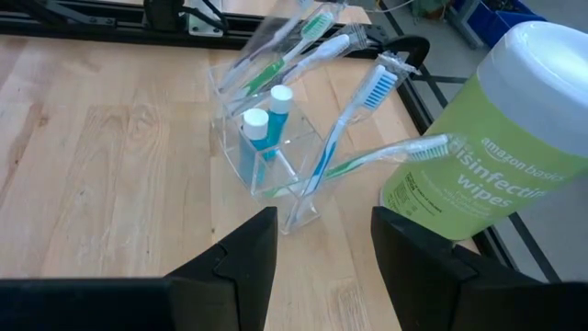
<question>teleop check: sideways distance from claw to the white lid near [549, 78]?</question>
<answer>0.138 m to the right</answer>
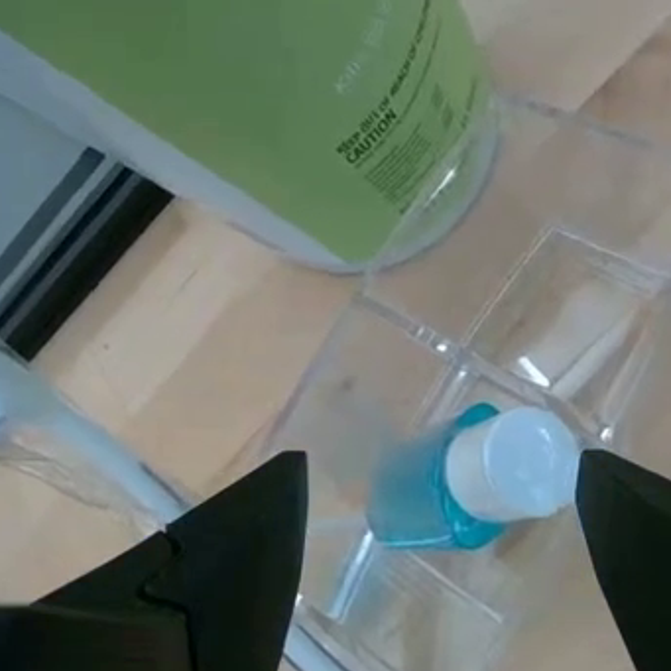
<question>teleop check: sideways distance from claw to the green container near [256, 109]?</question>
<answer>0.037 m to the left</answer>
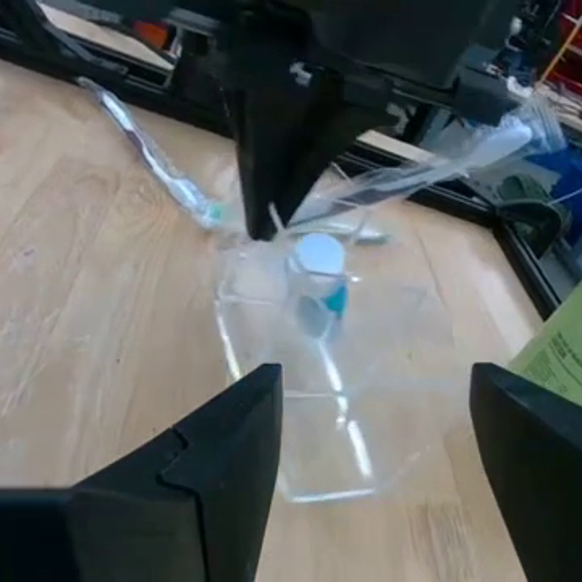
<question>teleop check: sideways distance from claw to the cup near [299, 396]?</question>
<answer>0.026 m to the left</answer>
